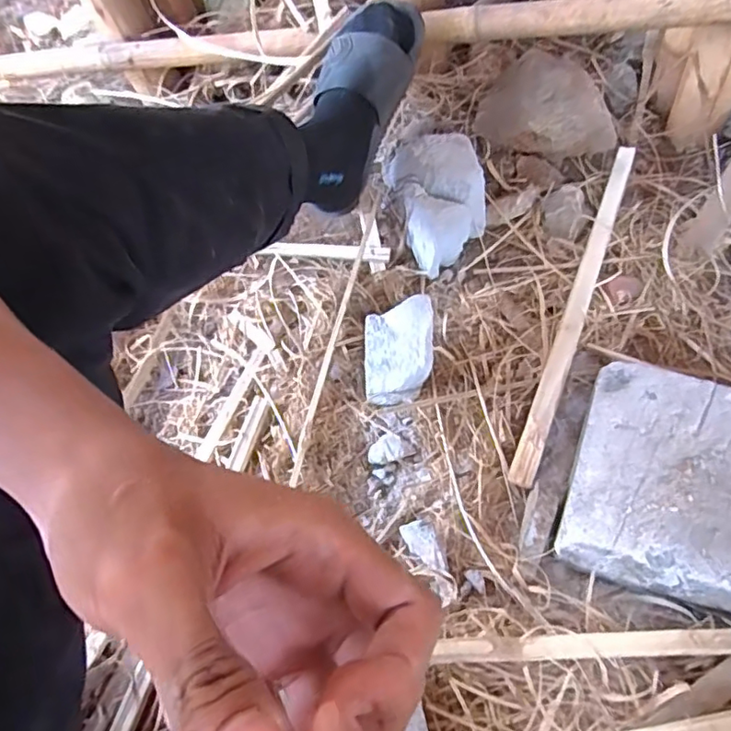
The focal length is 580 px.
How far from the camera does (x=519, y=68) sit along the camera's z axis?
838 mm

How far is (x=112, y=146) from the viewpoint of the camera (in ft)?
1.269

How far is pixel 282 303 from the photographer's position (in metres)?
0.717

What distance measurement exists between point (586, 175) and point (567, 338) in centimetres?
30.9

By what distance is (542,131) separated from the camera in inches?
30.66

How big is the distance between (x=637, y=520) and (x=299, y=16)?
2.863 feet

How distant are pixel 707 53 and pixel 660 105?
15.4 cm

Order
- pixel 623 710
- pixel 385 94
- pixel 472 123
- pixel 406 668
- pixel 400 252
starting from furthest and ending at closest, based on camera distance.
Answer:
pixel 472 123 > pixel 400 252 > pixel 385 94 > pixel 623 710 > pixel 406 668

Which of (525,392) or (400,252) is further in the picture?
(400,252)

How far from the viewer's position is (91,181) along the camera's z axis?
351mm

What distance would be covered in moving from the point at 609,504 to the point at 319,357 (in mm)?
349

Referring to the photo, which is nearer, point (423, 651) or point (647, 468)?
point (423, 651)

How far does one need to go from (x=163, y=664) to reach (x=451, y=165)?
0.719 metres

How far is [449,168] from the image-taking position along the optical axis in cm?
75.6

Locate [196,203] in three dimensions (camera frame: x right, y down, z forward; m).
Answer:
(-0.129, -0.125, 0.452)

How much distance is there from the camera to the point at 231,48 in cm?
83.4

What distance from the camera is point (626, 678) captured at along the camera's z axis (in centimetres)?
48.0

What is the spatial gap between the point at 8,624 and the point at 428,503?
1.242 ft

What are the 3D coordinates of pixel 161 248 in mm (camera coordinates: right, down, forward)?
(-136, -79, 398)

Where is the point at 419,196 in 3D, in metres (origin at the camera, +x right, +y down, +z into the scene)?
(0.071, -0.221, 0.753)

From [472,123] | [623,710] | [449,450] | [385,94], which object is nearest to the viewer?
[623,710]

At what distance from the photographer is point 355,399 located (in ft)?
2.169

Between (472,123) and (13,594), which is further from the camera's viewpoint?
(472,123)
